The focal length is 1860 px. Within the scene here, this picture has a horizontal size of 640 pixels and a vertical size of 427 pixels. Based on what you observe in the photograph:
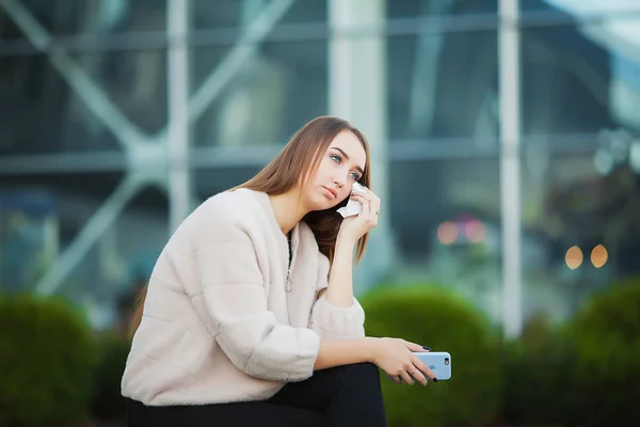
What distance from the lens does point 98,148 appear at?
19.4 meters

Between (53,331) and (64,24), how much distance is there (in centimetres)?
660

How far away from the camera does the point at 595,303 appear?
14223 millimetres

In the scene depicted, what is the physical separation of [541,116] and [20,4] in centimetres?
578

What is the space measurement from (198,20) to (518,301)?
447 cm

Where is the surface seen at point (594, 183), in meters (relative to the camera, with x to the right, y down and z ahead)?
(2.65, -0.29, 17.92)

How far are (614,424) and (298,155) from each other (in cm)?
789

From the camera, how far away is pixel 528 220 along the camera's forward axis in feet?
59.3

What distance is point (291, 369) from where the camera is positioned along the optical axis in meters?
4.78

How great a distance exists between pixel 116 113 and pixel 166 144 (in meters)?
0.63

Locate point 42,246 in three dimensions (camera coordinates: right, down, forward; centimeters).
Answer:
(-290, 34, 1936)

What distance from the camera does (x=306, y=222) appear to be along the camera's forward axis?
5715mm

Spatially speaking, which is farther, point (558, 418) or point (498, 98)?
point (498, 98)

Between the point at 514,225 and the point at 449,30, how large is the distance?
203 cm

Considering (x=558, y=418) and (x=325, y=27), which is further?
(x=325, y=27)

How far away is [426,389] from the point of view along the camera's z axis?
12.5 metres

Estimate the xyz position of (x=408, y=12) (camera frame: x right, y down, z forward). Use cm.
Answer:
(88, -201, 1856)

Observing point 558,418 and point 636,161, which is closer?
point 558,418

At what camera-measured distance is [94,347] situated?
14.0 metres

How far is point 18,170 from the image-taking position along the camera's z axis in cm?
1974

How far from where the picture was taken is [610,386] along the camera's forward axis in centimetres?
1285
